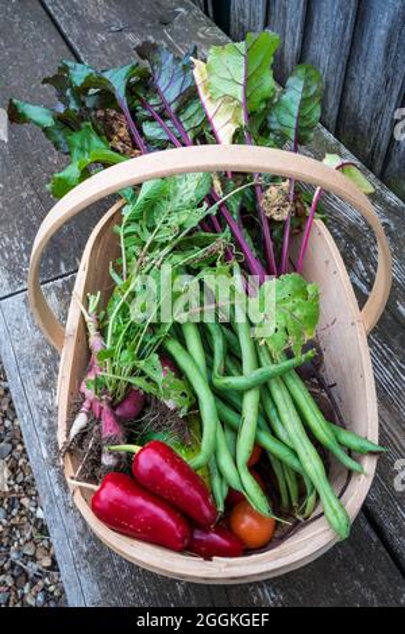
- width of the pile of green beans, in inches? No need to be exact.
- 6 inches
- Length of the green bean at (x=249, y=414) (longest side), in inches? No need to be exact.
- 7 inches
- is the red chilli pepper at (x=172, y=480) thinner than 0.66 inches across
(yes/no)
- no
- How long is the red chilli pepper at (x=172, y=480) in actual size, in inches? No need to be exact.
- 4 inches
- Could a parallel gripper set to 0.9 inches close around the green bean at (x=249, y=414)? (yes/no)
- yes
